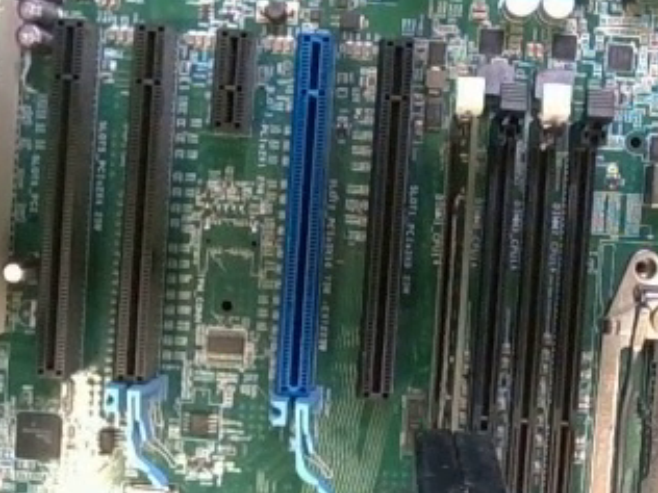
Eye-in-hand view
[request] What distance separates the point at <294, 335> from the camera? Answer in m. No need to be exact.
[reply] Approximately 0.21 metres
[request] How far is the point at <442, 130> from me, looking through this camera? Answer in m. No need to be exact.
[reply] Approximately 0.21 metres
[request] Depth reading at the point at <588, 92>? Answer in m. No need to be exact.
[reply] Approximately 0.19 metres
